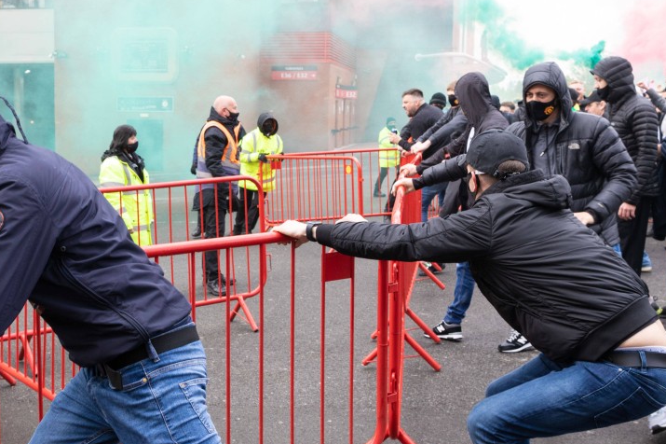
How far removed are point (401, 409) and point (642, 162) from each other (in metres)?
2.45

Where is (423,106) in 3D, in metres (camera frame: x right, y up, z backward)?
(1.13, 1.46, -10.03)

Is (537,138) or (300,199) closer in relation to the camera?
(537,138)

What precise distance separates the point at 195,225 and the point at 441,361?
6336 mm

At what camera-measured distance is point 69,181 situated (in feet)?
6.62

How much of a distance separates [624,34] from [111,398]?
33828 mm

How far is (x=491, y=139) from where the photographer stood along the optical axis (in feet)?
9.40

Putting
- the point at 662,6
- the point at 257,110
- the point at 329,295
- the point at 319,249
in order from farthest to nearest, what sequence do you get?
the point at 662,6
the point at 257,110
the point at 319,249
the point at 329,295

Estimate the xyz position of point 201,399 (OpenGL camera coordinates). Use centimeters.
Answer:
(-37, -49, -217)

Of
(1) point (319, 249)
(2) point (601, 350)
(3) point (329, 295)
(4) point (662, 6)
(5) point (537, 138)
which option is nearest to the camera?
(2) point (601, 350)

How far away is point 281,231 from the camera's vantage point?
295 centimetres

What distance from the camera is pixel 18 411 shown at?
4.48 m

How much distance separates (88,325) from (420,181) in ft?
11.8

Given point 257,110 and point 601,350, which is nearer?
point 601,350

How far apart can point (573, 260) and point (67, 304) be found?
1.64m

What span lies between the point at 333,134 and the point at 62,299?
1094 inches

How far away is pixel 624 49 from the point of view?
3194 centimetres

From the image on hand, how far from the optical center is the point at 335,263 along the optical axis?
345cm

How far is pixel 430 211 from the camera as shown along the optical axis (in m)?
9.82

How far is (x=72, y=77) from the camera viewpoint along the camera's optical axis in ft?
89.9

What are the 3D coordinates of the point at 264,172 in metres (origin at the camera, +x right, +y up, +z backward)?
(-0.81, 0.58, -9.08)

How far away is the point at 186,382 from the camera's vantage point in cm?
214

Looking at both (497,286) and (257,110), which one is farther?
(257,110)
